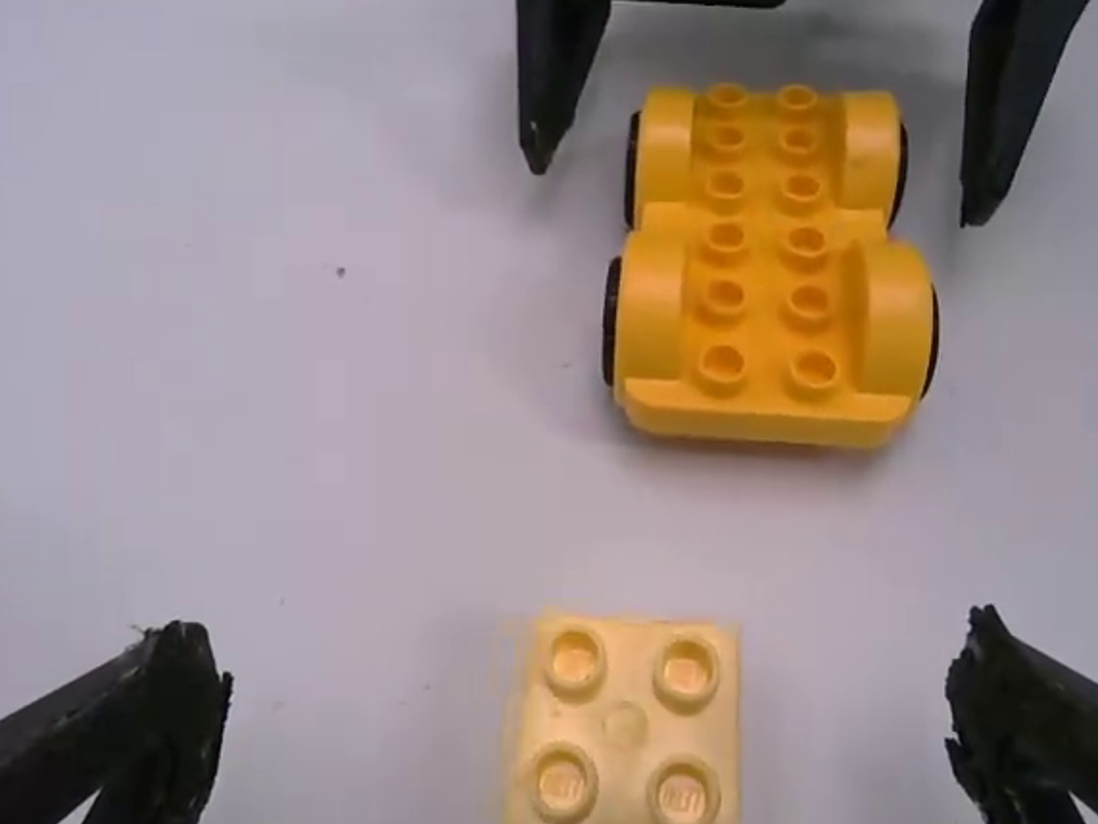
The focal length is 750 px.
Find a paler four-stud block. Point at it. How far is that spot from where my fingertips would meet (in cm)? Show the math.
Where the fingertips would meet: at (580, 669), depth ≈ 9.5 cm
Paler four-stud block: at (624, 746), depth ≈ 10.2 cm
Forward = object depth − fingertip depth = 10.2 − 9.5 = 0.7 cm
Right of the fingertips ≈ 0.6 cm
Down from the fingertips ≈ 1.3 cm
Straight-line distance = √(forward² + right² + down²) = √(0.7² + 0.6² + 1.3²) = 1.6 cm
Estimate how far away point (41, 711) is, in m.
0.07
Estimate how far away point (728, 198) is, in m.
0.16
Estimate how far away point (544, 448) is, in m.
0.15
